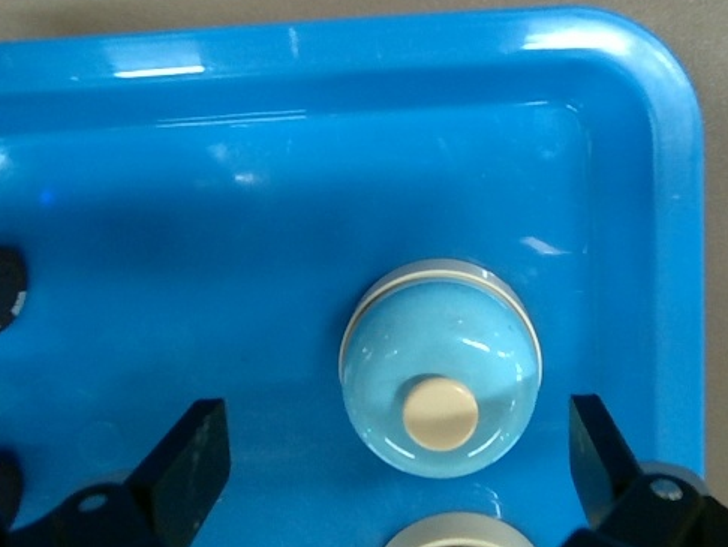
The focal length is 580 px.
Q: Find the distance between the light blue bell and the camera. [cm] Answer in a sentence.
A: It's roughly 15.5 cm from the lens.
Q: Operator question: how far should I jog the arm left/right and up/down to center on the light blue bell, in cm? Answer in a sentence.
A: The move is 1.2 cm right and 0.9 cm up.
